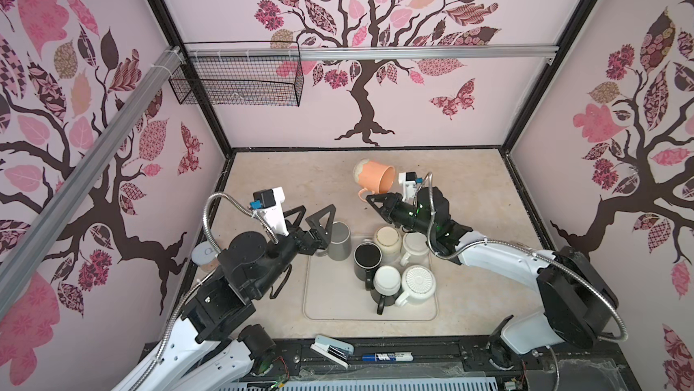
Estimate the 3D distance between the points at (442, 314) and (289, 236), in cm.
53.5
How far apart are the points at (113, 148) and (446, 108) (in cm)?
104.9
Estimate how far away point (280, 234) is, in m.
0.548
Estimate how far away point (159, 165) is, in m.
0.847
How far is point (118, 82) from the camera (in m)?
0.703
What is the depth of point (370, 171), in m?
0.808
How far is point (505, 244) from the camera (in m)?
0.554
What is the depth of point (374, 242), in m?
0.867
